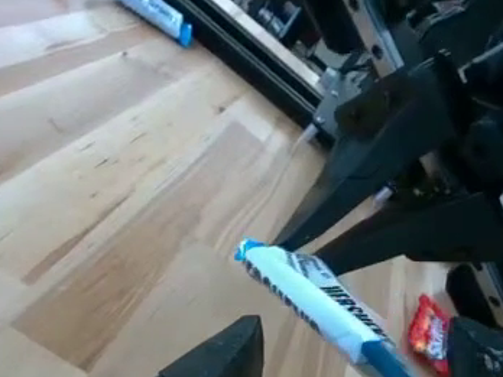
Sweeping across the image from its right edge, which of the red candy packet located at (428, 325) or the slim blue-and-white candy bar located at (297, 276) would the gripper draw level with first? The red candy packet
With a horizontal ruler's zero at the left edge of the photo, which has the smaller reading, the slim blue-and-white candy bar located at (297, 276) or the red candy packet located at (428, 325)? The slim blue-and-white candy bar
